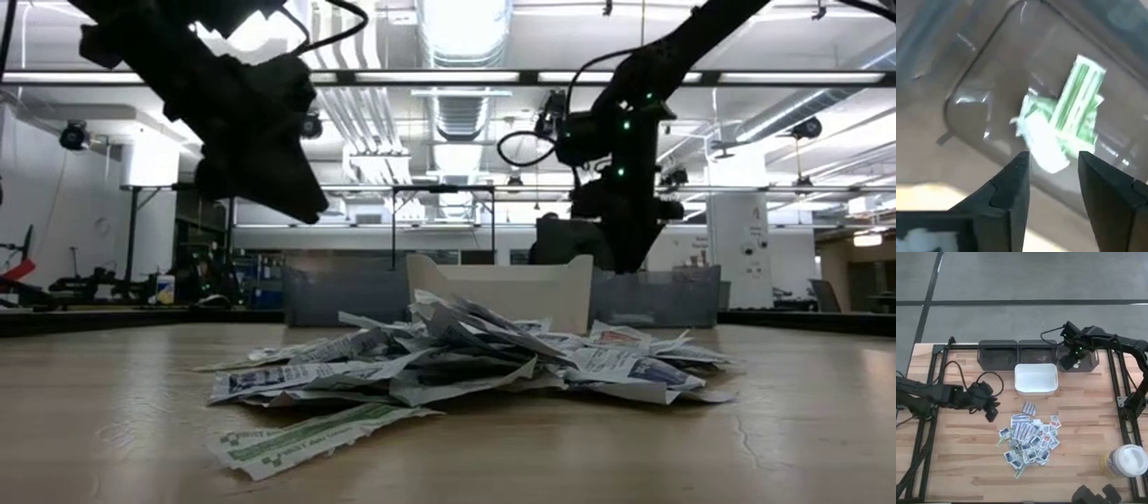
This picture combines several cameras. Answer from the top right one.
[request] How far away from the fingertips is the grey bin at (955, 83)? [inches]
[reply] 4.1
